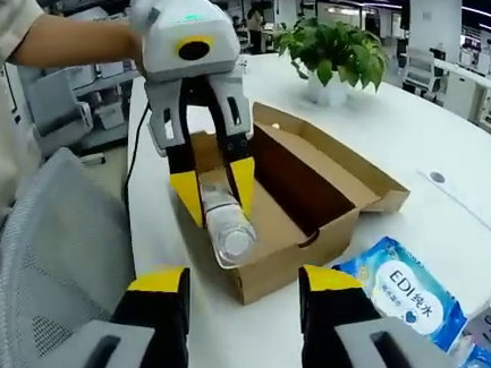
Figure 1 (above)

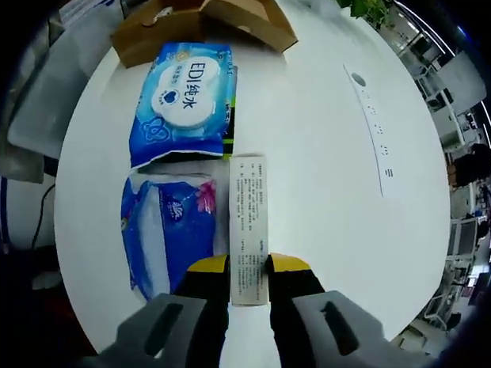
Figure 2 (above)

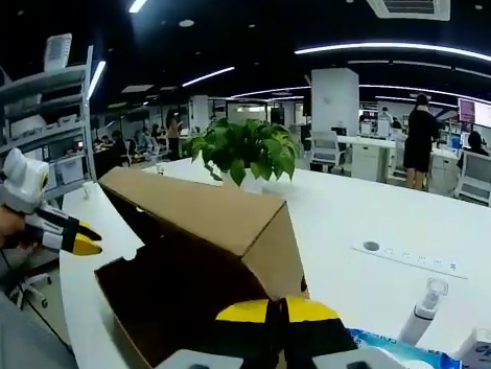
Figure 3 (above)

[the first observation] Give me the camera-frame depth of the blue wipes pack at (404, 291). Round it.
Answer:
~8 inches
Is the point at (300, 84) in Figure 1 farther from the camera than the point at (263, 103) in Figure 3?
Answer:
no
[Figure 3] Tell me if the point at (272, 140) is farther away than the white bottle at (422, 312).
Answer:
yes
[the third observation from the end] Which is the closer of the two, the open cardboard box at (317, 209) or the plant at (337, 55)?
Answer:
the open cardboard box
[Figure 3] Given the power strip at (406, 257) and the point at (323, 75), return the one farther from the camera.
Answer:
the point at (323, 75)
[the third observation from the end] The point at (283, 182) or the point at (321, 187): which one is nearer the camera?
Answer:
the point at (321, 187)
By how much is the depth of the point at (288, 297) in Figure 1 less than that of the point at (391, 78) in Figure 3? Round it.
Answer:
167 inches
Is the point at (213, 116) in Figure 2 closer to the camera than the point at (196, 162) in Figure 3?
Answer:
yes
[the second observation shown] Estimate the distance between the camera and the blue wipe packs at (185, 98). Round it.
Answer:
~6 inches
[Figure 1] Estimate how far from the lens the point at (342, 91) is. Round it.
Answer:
~27 inches
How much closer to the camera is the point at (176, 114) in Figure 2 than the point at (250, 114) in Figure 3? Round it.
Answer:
224 inches
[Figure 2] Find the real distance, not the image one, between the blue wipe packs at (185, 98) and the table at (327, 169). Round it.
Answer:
~8 inches
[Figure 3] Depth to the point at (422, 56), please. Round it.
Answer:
~115 inches
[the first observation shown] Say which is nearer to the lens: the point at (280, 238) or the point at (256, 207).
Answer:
the point at (280, 238)
